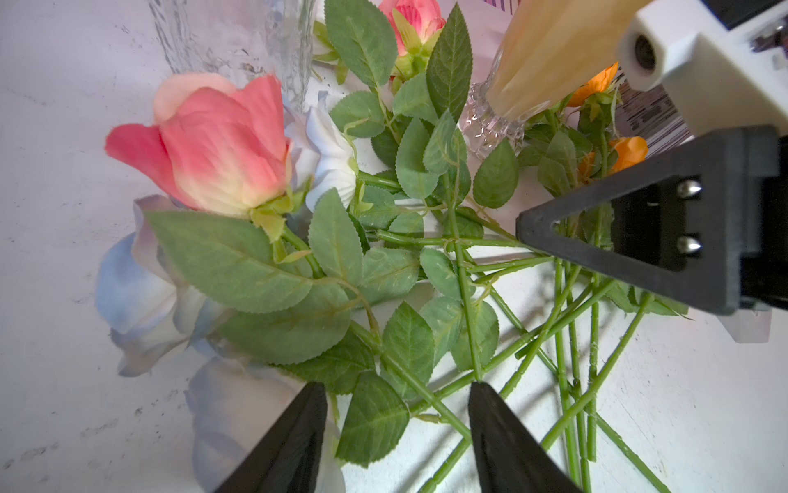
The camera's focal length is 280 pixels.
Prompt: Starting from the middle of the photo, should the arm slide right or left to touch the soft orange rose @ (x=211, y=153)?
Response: Left

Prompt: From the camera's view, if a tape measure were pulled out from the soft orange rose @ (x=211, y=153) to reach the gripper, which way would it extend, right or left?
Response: Right

